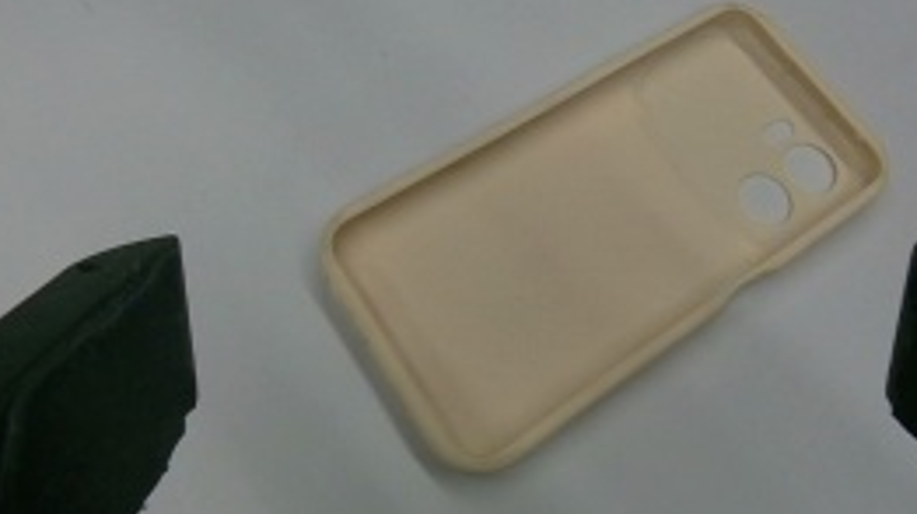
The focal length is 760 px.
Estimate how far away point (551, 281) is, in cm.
21.8
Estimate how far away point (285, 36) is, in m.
0.236
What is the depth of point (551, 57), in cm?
24.7
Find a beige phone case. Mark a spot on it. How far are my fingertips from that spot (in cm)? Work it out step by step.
Where the fingertips would meet: pixel (531, 263), depth ≈ 11.2 cm
Beige phone case: pixel (540, 257), depth ≈ 22.0 cm
Forward = object depth − fingertip depth = 22.0 − 11.2 = 10.8 cm
Right of the fingertips ≈ 1.1 cm
Down from the fingertips ≈ 0.4 cm
Distance = √(forward² + right² + down²) = √(10.8² + 1.1² + 0.4²) = 10.9 cm
